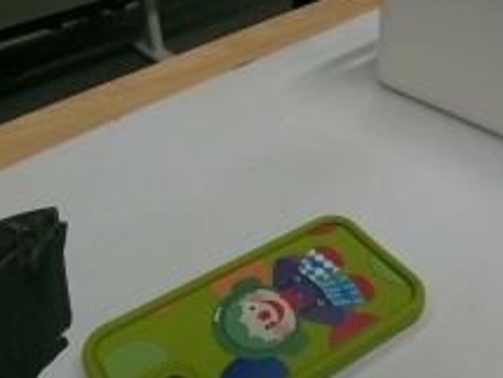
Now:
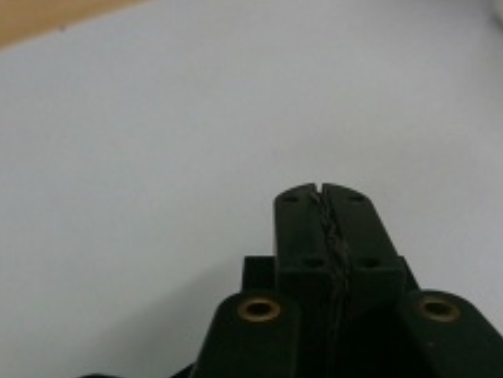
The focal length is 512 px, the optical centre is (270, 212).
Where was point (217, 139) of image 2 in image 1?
[217, 164]
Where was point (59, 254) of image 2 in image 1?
[139, 226]
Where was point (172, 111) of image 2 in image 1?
[190, 154]
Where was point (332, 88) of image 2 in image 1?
[282, 131]
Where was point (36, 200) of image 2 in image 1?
[120, 204]
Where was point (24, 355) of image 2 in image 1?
[129, 269]
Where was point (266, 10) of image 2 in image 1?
[239, 96]
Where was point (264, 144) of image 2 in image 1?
[245, 164]
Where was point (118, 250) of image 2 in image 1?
[170, 220]
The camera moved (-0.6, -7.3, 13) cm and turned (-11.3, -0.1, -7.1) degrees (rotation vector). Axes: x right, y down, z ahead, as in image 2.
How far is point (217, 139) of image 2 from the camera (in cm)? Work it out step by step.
In image 1: (217, 164)
Lens distortion: small
Corrected for the turn = (217, 164) rotated by (11.3, 0.1, 7.1) degrees = (229, 53)
Disparity in y = 53 - 139 = -86 px
Pixels from centre = 53 - 212 = -159 px
Depth = (focal length * move down - pixels from centre * move ahead) / disparity = (512 * (-7.3) - (-159) * 13) / (-86) = (-3737.6 - (-2067)) / (-86) = -1670.6 / (-86) = 19.4 cm
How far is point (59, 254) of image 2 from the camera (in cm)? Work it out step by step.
In image 1: (139, 226)
Lens distortion: small
Corrected for the turn = (139, 226) rotated by (11.3, 0.1, 7.1) degrees = (143, 108)
Disparity in y = 108 - 254 = -146 px
Pixels from centre = 108 - 212 = -104 px
Depth = (focal length * move down - pixels from centre * move ahead) / disparity = (512 * (-7.3) - (-104) * 13) / (-146) = (-3737.6 - (-1352)) / (-146) = -2385.6 / (-146) = 16.3 cm
